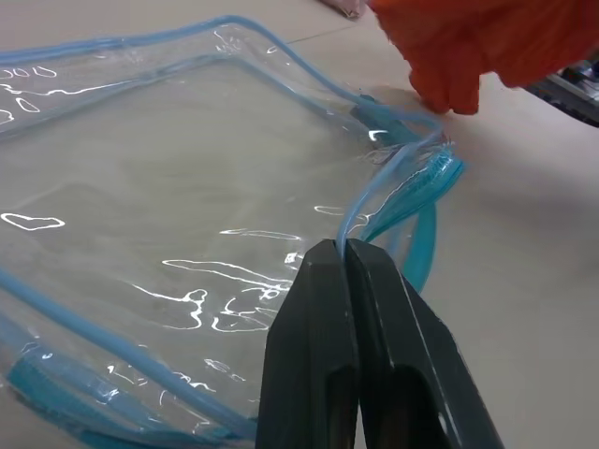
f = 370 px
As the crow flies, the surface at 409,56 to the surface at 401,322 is 0.28 m.
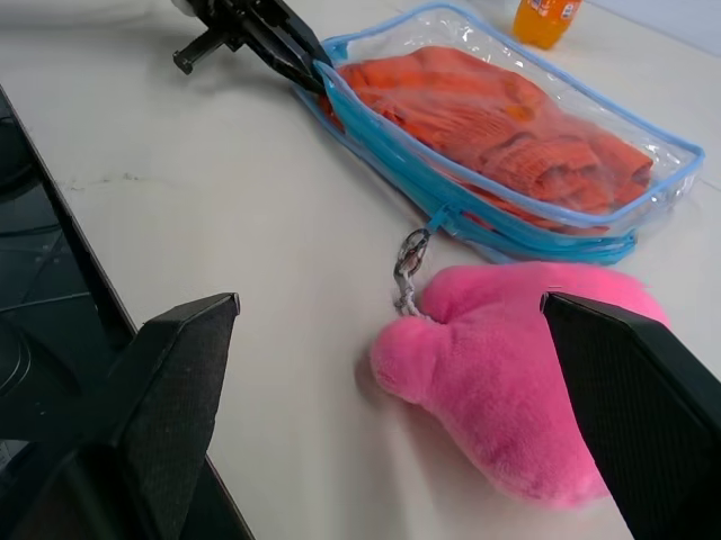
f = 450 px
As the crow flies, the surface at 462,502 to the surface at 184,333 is 0.12 m.
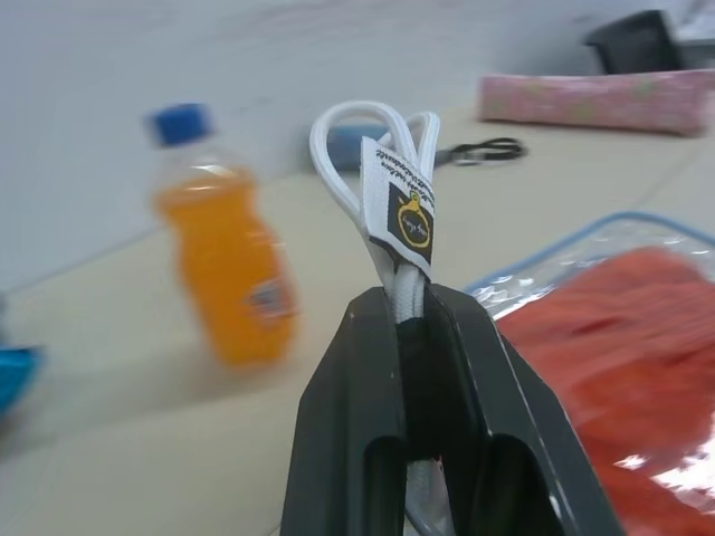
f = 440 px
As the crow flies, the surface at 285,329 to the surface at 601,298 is 0.19 m.
